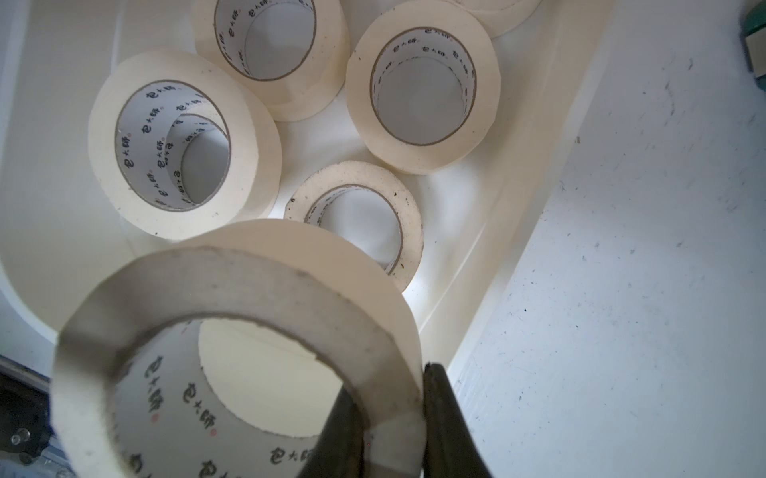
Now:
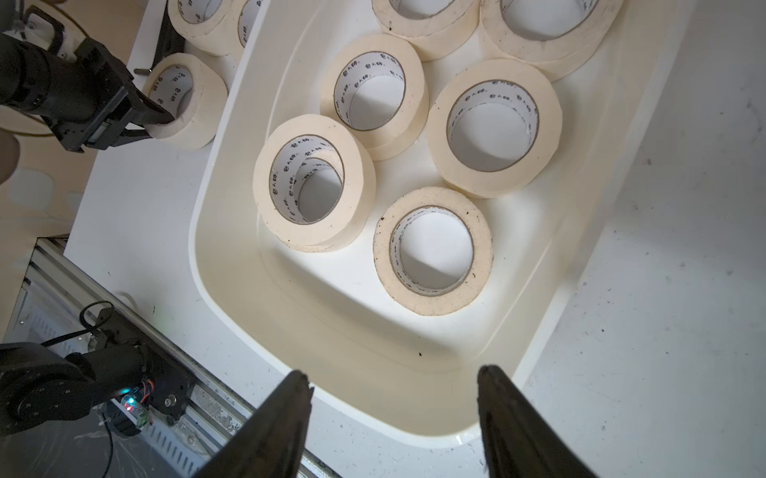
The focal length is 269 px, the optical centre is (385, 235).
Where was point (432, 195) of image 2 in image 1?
[353, 172]
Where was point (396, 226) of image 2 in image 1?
[311, 208]
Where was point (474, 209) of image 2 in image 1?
[402, 190]
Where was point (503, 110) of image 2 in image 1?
[438, 68]
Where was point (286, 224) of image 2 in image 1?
[149, 210]
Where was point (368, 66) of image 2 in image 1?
out of view
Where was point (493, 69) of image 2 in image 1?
[427, 12]
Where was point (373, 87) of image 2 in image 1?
[276, 18]
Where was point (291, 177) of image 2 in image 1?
[158, 140]
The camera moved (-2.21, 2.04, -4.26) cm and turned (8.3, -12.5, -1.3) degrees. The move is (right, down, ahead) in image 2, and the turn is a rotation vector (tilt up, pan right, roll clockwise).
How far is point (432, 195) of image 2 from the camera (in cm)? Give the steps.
Same point in image 1: (353, 172)
Lens distortion: small
Corrected for the turn = (353, 172) rotated by (-8.3, 12.5, 1.3) degrees = (413, 212)
Shift in x = 413 − 432 = -19 px
Pixels from centre = 413 − 385 = 28 px
Depth = (focal length × move right − pixels from centre × move ahead) ÷ shift = (269 × (-2.21) − 28 × (-4.26)) ÷ (-19) = (-594.49 − (-119.28)) ÷ (-19) = -475.21 ÷ (-19) = 25.0 cm
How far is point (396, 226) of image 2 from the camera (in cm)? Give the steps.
Same point in image 1: (311, 208)
Lens distortion: small
Corrected for the turn = (311, 208) rotated by (-8.3, 12.5, 1.3) degrees = (372, 247)
Shift in x = 372 − 396 = -24 px
Pixels from centre = 372 − 385 = -13 px
Depth = (focal length × move right − pixels from centre × move ahead) ÷ shift = (269 × (-2.21) − (-13) × (-4.26)) ÷ (-24) = (-594.49 − 55.38) ÷ (-24) = -649.87 ÷ (-24) = 27.1 cm
